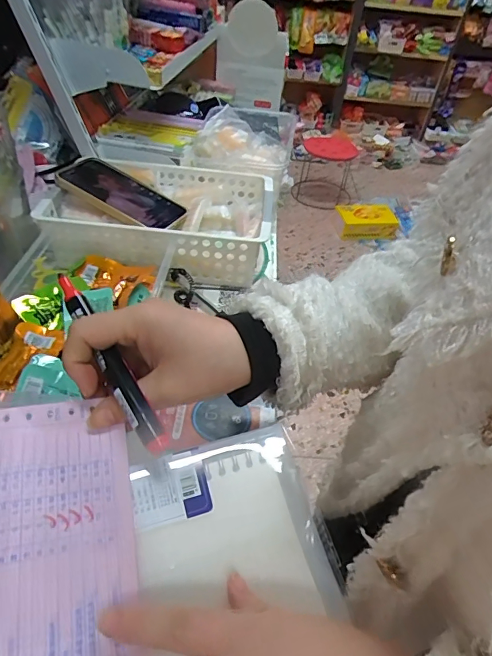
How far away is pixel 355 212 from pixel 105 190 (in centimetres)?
199.0

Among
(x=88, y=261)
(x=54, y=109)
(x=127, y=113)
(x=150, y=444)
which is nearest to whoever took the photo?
(x=150, y=444)

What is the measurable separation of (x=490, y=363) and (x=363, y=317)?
125 mm

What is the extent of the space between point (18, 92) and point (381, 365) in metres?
0.59

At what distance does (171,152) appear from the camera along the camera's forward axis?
596 mm

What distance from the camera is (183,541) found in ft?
0.86

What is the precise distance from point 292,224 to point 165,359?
213.5cm

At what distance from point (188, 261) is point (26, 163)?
275 mm

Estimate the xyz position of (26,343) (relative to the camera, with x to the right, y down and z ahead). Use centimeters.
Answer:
(-19.1, 1.4, 38.4)

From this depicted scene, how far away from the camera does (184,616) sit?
0.714 ft

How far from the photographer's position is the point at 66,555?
244 millimetres

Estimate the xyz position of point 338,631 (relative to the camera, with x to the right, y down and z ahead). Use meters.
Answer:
(0.043, 0.143, 0.207)

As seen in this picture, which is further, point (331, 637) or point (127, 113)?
point (127, 113)

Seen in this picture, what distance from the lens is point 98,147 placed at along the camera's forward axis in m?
0.59

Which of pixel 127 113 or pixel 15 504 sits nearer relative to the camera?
pixel 15 504

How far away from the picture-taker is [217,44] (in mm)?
771

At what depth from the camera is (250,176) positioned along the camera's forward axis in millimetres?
592

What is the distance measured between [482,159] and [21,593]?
325 mm

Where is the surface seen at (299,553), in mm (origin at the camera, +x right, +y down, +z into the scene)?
(33, 138, 270)

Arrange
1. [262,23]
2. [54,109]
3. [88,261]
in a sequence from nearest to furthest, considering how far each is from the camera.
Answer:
[88,261] < [54,109] < [262,23]

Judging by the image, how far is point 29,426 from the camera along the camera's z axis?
0.886 feet

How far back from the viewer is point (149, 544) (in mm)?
258
